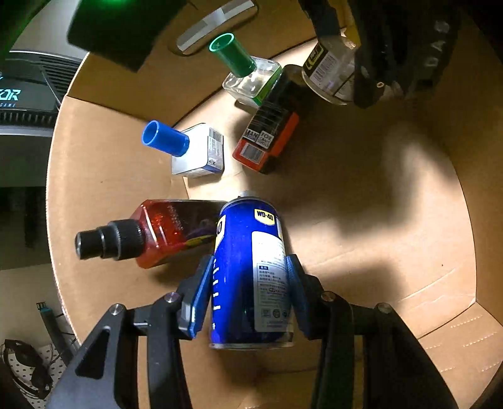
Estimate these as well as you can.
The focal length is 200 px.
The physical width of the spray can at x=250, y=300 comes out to 4 cm.
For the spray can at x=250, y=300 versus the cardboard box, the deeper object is the cardboard box.
